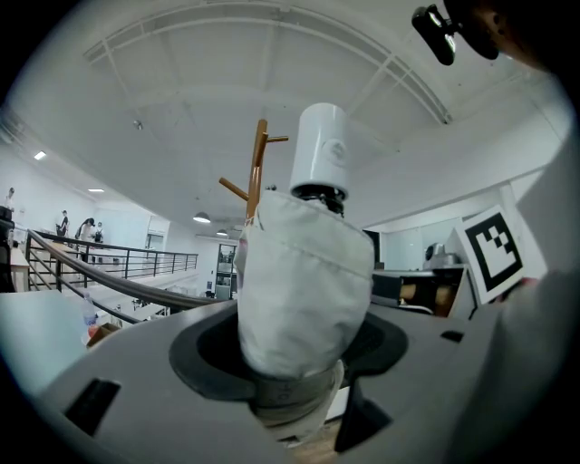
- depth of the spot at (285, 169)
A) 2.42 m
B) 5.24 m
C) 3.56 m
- C
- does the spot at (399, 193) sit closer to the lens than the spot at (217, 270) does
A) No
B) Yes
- B
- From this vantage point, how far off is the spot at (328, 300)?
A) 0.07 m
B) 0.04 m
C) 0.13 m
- A
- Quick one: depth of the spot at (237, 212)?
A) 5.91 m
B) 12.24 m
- A
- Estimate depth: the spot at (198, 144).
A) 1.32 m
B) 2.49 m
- B
